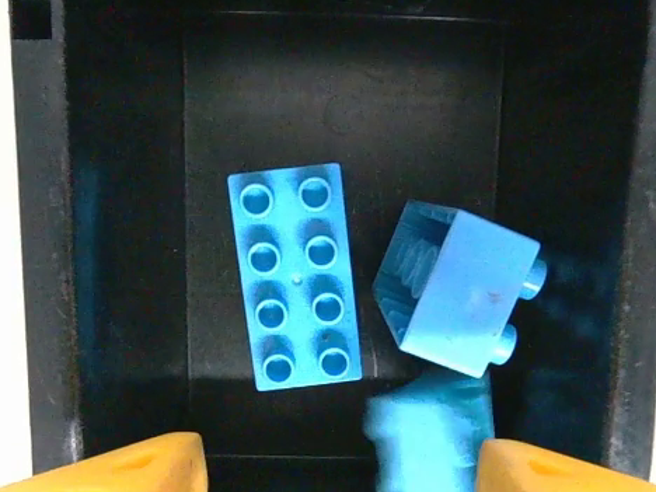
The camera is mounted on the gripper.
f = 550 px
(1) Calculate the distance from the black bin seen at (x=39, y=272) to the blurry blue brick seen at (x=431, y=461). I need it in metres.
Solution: 0.103 metres
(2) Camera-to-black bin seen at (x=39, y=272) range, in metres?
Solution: 0.100 metres
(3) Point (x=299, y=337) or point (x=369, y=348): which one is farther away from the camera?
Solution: Point (x=369, y=348)
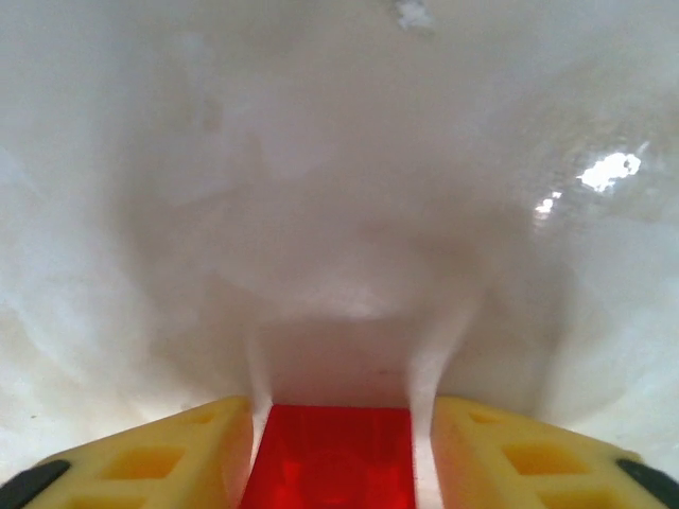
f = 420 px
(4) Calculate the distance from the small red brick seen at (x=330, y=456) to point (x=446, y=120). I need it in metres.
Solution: 0.066 metres
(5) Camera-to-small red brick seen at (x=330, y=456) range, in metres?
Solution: 0.082 metres
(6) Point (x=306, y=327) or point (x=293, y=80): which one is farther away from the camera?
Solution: Point (x=306, y=327)
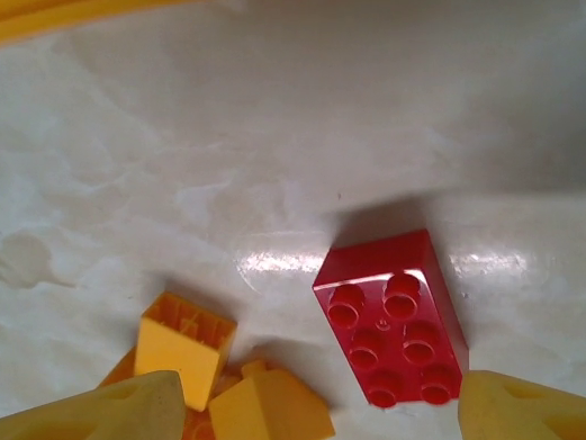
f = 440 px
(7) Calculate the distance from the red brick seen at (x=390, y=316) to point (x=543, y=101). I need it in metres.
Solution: 0.064 metres
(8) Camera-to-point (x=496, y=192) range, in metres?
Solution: 0.113 metres
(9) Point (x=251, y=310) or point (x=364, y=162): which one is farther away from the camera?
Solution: Point (x=251, y=310)
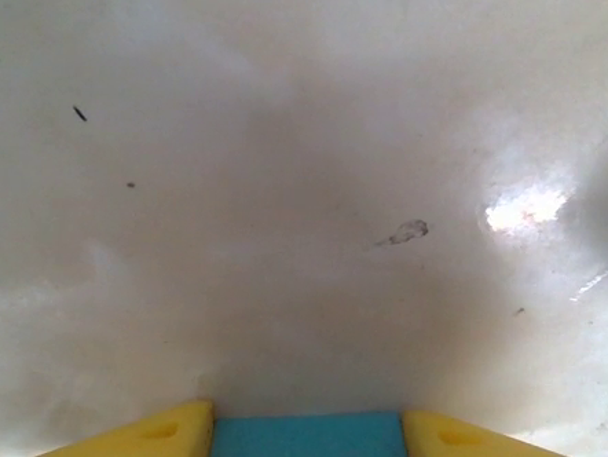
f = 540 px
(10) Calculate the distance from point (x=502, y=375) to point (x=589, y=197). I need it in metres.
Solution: 0.033 metres
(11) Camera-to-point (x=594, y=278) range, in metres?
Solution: 0.081 metres
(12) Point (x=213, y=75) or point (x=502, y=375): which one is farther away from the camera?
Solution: Point (x=502, y=375)
